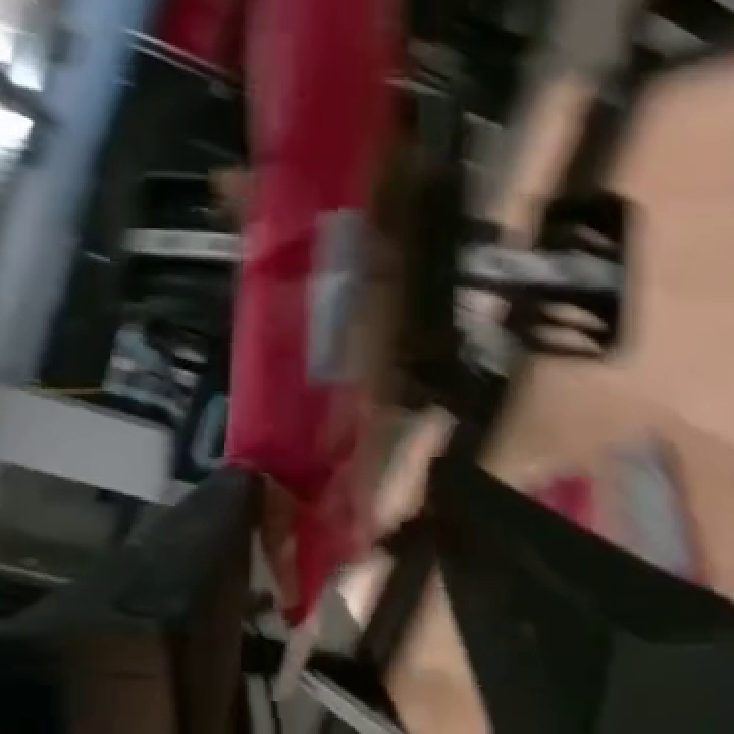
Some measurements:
What planar move lines the claw up with the red popcorn bag at (321, 90), no forward motion?
a) 0cm left / 6cm down
b) 0cm left / 6cm up
b)
If the gripper moves 5.2cm in the direction it points, is it still short of the red popcorn bag at (321, 90), or not?
a) No
b) Yes
a)
